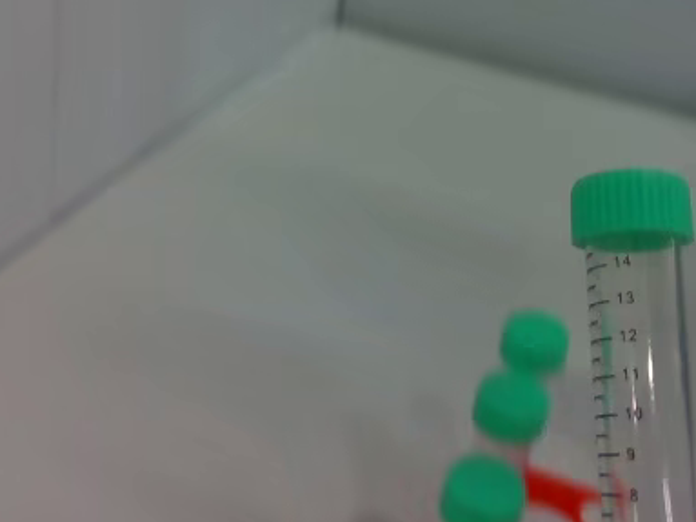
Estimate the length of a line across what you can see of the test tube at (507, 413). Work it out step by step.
Physical size ~ 2.0 cm
Edge pixels: (475, 398), (542, 431)
Size in pixels = sqrt((542 - 475)**2 + (431 - 398)**2) = 75 px
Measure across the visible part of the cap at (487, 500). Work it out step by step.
Physical size ~ 2.0 cm
Edge pixels: (443, 486), (523, 512)
Size in pixels = sqrt((523 - 443)**2 + (512 - 486)**2) = 84 px
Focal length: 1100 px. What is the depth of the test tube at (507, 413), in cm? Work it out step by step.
Distance from the camera = focal length * physical size / size in pixels = 1100 * 2.0 / 75 = 29.3 cm
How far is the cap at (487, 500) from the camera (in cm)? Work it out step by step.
Distance from the camera = focal length * physical size / size in pixels = 1100 * 2.0 / 84 = 26.2 cm
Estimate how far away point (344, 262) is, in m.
0.56
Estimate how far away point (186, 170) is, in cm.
61.7
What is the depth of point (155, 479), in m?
0.41
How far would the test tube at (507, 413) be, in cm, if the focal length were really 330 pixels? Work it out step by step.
Distance from the camera = focal length * physical size / size in pixels = 330 * 2.0 / 75 = 8.8 cm
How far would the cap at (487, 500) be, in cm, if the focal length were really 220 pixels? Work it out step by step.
Distance from the camera = focal length * physical size / size in pixels = 220 * 2.0 / 84 = 5.2 cm
